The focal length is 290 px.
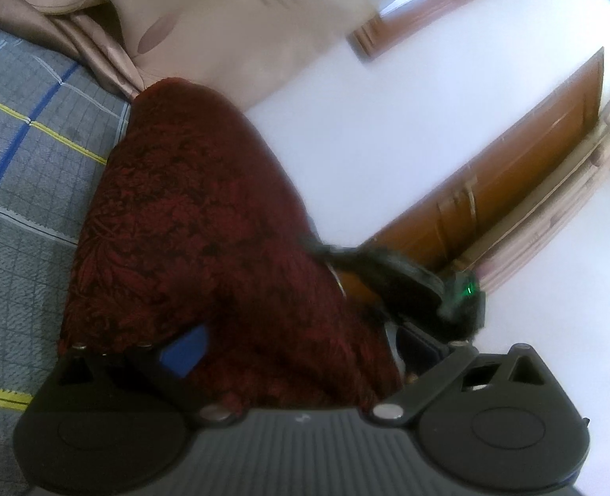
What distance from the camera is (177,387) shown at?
6.6 cm

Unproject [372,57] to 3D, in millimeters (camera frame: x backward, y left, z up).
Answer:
(-448, -124, 351)

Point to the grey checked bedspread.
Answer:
(33,158)

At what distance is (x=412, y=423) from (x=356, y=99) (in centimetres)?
58.0

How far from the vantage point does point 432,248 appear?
106.9 centimetres

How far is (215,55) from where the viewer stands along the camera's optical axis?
35.9 cm

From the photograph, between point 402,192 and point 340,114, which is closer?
point 340,114

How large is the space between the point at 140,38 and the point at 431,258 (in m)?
1.159

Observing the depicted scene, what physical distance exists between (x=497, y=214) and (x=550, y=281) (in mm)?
548

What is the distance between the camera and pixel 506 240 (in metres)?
0.986

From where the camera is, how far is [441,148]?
0.684 meters

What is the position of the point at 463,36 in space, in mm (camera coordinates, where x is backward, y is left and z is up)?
(-450, -354, 471)

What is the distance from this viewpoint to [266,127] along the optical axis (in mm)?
510

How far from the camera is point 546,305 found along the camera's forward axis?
3.544ft

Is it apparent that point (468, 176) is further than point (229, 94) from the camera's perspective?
Yes

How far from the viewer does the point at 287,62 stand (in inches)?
16.02

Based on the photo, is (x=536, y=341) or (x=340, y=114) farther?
(x=536, y=341)

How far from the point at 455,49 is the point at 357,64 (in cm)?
25.6
